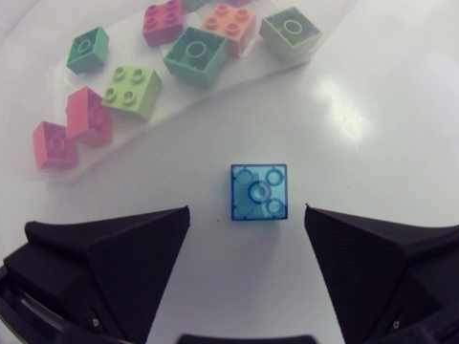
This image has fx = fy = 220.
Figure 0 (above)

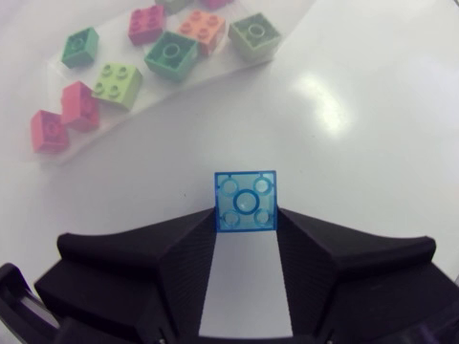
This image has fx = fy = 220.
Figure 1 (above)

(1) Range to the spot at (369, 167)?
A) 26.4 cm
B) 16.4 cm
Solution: B
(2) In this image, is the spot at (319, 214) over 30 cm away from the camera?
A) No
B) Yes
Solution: A
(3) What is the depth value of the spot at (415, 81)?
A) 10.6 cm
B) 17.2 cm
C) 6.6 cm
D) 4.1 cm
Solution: B
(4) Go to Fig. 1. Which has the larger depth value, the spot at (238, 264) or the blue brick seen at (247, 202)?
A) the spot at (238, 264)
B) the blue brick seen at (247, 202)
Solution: A
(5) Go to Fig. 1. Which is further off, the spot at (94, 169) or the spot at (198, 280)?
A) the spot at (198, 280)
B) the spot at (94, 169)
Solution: B
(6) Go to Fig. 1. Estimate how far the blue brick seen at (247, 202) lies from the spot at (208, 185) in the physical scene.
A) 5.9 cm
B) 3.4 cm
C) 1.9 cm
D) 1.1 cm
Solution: A
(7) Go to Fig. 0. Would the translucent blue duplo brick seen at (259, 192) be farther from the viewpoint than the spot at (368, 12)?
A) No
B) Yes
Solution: A
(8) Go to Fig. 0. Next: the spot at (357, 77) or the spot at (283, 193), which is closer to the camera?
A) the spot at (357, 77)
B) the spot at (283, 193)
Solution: B
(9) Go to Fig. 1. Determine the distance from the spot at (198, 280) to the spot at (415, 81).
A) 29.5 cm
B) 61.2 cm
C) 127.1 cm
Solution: A
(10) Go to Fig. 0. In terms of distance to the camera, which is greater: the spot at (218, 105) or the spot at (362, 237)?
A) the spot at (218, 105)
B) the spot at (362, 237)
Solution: A
